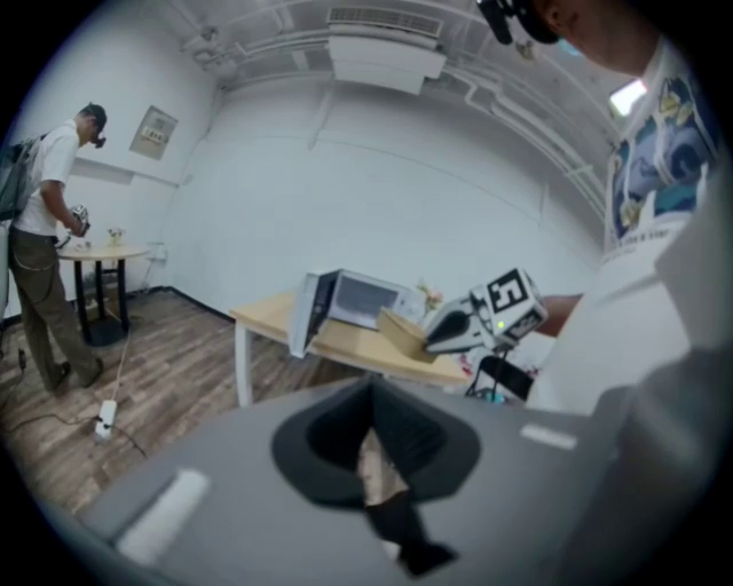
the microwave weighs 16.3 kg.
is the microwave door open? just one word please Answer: yes
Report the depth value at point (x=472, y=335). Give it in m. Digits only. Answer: 0.2
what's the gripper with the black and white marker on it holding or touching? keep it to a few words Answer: a tan, cardboard-like object
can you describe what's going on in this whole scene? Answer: it's a fisheye view of a white-walled room with a wood-look floor and exposed pipes on the ceiling. one person stands at a small round table on the left, while another is close to the camera on the right. a wooden-topped table with a microwave on it sits in the middle.
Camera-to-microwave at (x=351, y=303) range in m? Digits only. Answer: 0.8
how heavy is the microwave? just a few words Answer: 16.3 kg
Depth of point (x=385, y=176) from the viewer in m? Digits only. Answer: 1.4
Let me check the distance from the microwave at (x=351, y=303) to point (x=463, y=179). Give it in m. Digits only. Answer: 1.6
